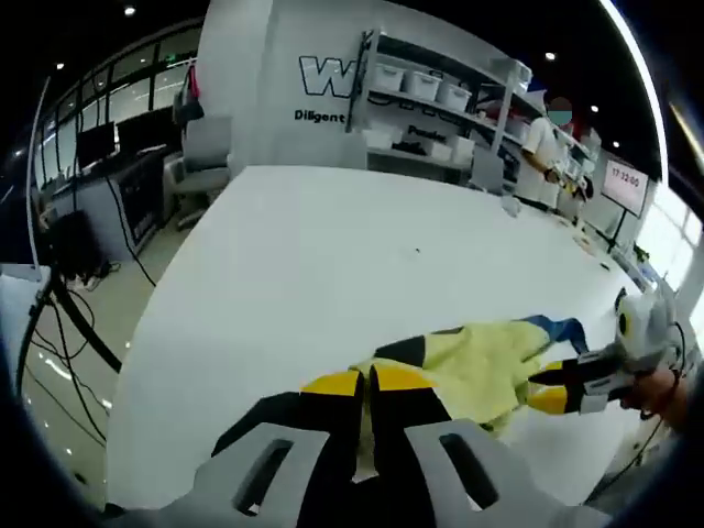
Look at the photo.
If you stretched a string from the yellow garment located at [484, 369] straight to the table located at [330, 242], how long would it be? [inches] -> 13.4
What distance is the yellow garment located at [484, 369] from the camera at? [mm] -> 232
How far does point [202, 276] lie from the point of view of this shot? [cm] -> 31.4
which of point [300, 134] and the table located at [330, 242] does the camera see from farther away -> point [300, 134]
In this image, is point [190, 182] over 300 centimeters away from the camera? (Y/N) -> N
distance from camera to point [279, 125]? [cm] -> 206.1
